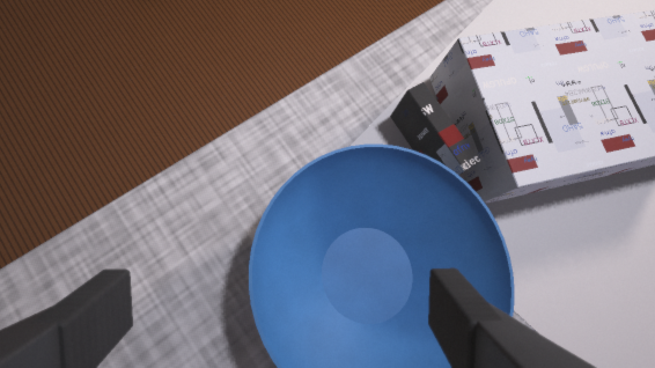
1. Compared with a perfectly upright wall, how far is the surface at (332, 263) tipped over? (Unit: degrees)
90
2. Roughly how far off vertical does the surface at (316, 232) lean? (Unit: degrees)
53
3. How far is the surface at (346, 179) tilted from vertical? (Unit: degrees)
45
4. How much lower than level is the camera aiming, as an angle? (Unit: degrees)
73
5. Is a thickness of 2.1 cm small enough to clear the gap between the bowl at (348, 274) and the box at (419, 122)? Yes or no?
no
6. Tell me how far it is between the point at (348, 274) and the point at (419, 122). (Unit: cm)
15.7
